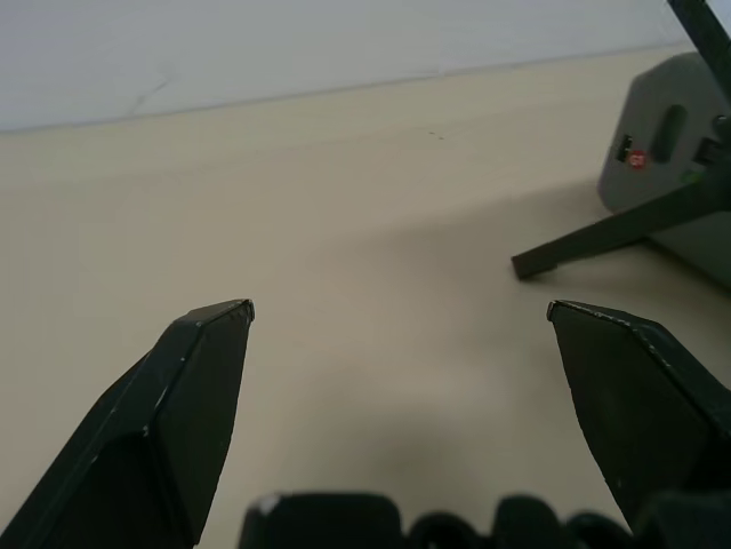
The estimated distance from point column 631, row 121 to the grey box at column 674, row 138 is 2.8 cm.
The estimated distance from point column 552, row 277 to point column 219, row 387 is 16.6 cm.
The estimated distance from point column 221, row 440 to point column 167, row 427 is 2.0 cm.
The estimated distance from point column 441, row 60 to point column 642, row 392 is 51.2 cm.
